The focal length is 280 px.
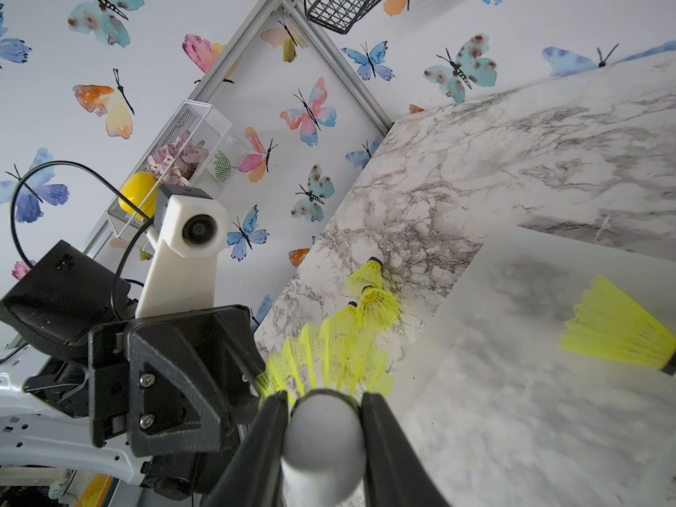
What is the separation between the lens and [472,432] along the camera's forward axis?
11.21 inches

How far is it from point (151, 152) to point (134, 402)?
556 mm

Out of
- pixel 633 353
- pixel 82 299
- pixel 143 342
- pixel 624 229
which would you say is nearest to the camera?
pixel 143 342

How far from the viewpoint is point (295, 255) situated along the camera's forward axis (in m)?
0.770

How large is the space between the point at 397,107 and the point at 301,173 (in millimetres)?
279

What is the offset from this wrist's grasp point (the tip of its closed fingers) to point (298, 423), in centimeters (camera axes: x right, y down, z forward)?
(-0.5, -0.4, -1.4)

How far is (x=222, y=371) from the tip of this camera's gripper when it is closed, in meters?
0.092

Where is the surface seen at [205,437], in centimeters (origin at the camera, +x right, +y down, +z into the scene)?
(-5.5, 7.1, 11.3)

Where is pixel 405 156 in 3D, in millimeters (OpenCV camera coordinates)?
(141, -192, 618)

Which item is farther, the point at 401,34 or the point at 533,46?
the point at 401,34

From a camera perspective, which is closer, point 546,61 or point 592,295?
point 592,295

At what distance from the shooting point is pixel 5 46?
1.440 feet

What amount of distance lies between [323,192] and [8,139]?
0.632 m

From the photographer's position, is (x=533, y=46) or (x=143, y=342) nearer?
(x=143, y=342)

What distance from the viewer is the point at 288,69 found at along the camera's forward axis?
0.657 m

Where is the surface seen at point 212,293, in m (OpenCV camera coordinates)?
(-0.082, 0.024, 0.179)

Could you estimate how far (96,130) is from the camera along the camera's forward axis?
0.517 m

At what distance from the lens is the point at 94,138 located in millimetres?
518

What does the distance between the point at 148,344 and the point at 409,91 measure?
0.691 meters

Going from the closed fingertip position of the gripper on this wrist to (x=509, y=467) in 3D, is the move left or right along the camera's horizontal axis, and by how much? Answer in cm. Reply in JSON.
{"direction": "right", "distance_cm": 15.2}

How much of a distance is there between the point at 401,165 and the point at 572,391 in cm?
46.0

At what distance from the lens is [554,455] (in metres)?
0.242

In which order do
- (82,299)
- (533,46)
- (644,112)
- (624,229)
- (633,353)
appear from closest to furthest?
(82,299)
(633,353)
(624,229)
(644,112)
(533,46)

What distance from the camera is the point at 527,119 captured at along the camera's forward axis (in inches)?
17.43

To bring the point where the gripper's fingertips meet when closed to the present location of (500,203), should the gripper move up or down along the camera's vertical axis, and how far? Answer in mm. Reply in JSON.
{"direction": "up", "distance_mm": 113}

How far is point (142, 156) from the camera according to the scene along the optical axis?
0.555 metres

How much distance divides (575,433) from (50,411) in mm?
411
